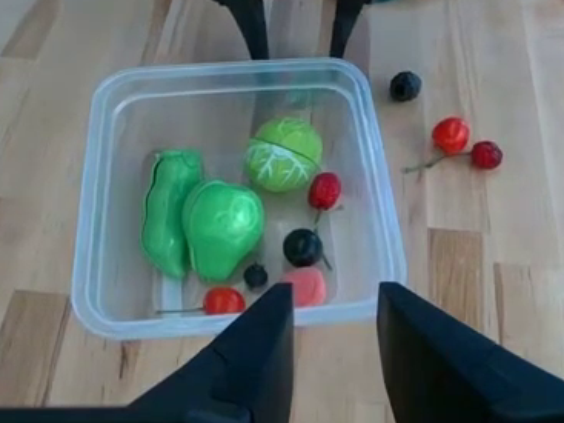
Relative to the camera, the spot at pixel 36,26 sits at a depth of 44 centimetres.
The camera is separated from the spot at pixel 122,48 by 43 centimetres.
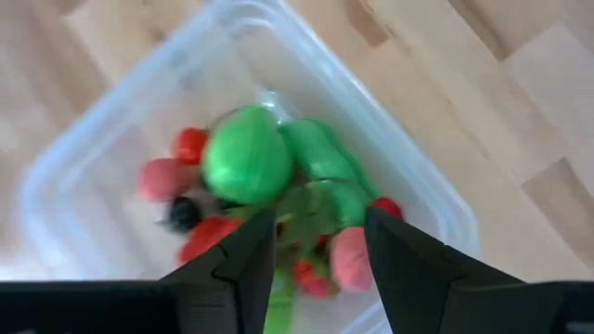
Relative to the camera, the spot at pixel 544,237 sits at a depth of 18 centimetres.
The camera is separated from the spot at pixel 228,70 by 20 centimetres.
